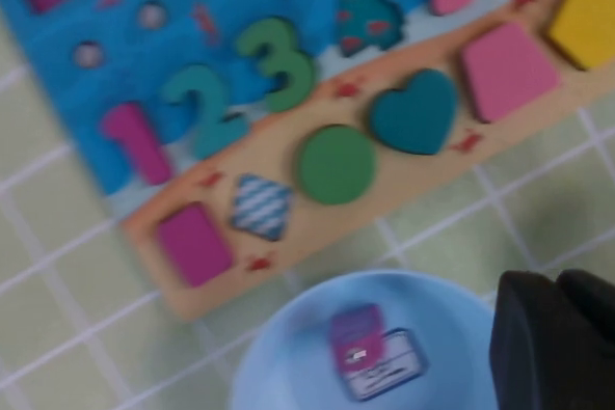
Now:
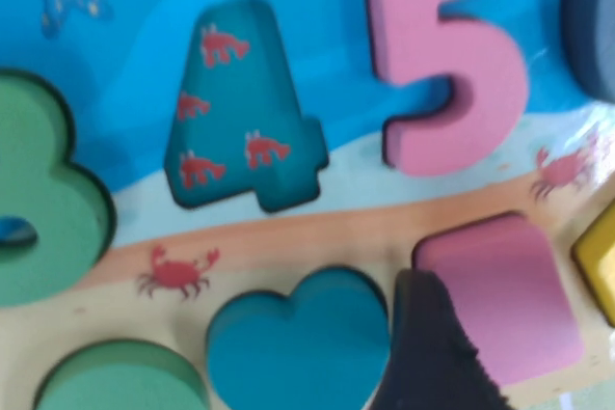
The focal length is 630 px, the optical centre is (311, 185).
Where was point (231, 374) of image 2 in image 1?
[382, 126]
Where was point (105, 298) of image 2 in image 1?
[321, 107]
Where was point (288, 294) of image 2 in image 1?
[401, 88]
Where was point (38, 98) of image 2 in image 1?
[281, 21]
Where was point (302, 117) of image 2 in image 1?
[387, 4]
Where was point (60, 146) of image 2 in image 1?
[292, 39]
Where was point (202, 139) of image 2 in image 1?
[348, 27]
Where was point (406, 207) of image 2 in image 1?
[448, 33]
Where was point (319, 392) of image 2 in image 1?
[425, 128]
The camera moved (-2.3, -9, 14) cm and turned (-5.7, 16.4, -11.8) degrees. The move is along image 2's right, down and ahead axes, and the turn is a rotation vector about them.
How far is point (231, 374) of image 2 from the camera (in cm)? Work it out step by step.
Match in image 1: (382, 126)
Lens distortion: small
With the camera's turn undone = (382, 126) rotated by (5.7, -16.4, 11.8) degrees = (219, 59)
Shift in y = 59 − 374 = -315 px
Pixels from centre = 59 − 185 = -126 px
Depth = (focal length × move down − pixels from centre × move ahead) ÷ shift = (630 × (-9) − (-126) × 14) ÷ (-315) = (-5670 − (-1764)) ÷ (-315) = -3906 ÷ (-315) = 12.4 cm
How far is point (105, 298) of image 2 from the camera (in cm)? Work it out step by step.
Match in image 1: (321, 107)
Lens distortion: small
With the camera's turn undone = (321, 107) rotated by (5.7, -16.4, 11.8) degrees = (160, 23)
Shift in y = 23 − 298 = -275 px
Pixels from centre = 23 − 185 = -162 px
Depth = (focal length × move down − pixels from centre × move ahead) ÷ shift = (630 × (-9) − (-162) × 14) ÷ (-275) = (-5670 − (-2268)) ÷ (-275) = -3402 ÷ (-275) = 12.4 cm
